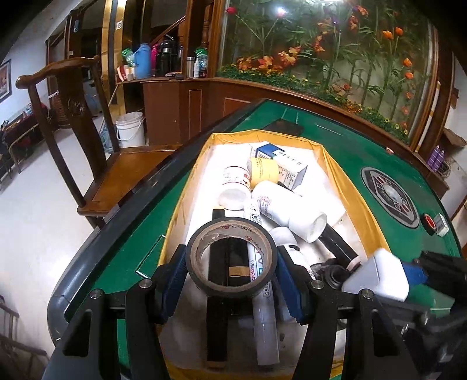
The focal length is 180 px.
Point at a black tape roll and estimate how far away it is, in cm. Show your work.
Pixel: (219, 229)
Endpoints: (185, 257), (277, 257)
Apparent size = 277 - 185 = 92 px
Real size ≈ 5.4 cm
Depth = focal length * real size / apparent size = 180 * 5.4 / 92 = 10.6 cm
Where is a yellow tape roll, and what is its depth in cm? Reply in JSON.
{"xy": [263, 169], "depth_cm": 19.5}
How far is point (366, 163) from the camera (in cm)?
35.7
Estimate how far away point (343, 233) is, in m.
0.182
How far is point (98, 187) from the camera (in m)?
0.547
